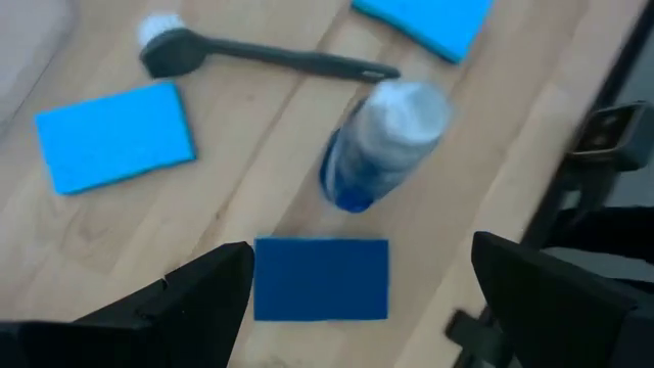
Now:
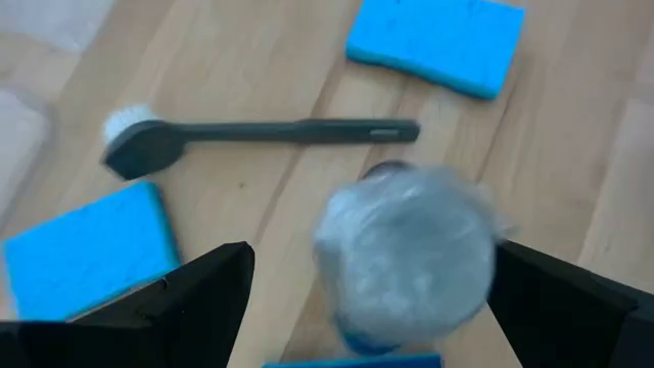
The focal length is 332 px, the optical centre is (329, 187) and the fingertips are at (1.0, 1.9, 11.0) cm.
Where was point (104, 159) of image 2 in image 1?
[142, 57]
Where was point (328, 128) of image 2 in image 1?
[329, 62]
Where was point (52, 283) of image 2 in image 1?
[81, 157]
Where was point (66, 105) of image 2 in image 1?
[87, 4]
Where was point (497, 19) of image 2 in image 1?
out of view
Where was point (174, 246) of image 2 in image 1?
[191, 141]
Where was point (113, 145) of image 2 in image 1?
[151, 45]
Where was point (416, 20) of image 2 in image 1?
out of view
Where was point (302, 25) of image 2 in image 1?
out of view
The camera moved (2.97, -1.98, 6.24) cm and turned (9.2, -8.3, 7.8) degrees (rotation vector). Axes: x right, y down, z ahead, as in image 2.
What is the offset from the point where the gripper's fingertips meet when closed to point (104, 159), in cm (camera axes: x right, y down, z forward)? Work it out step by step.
Same point in image 1: (142, 57)
Lens distortion: small
Without the rotation = (142, 57) rotated by (-9.2, 8.3, -7.8) degrees = (196, 142)
Parallax in x = 196 − 104 = 92 px
Pixels from centre = 196 − 329 = -133 px
Depth = (focal length × move right − pixels from centre × move ahead) ÷ parallax = (332 × 2.97 − (-133) × 6.24) ÷ 92 = (986.04 − (-829.92)) ÷ 92 = 1815.96 ÷ 92 = 19.7 cm
Right of the camera ≈ -13.5 cm
Down from the camera ≈ -1.6 cm
From the fingertips = (right, down, depth) − fingertips = (-13.5, -1.6, 19.7) − (1.0, 1.9, 11.0) = (-14.5, -3.5, 8.7) cm
Between the fingers? no
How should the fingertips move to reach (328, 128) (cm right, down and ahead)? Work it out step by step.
Same point in image 1: (329, 62)
Lens distortion: small
Without the rotation = (329, 62) rotated by (-9.2, 8.3, -7.8) degrees = (363, 117)
Parallax in x = 363 − 328 = 35 px
Pixels from centre = 363 − 329 = 34 px
Depth = (focal length × move right − pixels from centre × move ahead) ÷ parallax = (332 × 2.97 − 34 × 6.24) ÷ 35 = (986.04 − 212.16) ÷ 35 = 773.88 ÷ 35 = 22.1 cm
Right of the camera = (x − centre x) × depth ÷ focal length = (328 − 329) × 22.1 ÷ 332 = -0.1 cm
Down from the camera = (y − centre y) × depth ÷ focal length = (128 − 187) × 22.1 ÷ 332 = -3.9 cm
From the fingertips = (right, down, depth) − fingertips = (-0.1, -3.9, 22.1) − (1.0, 1.9, 11.0) = (-1.1, -5.8, 11.1) cm
Between the fingers? no
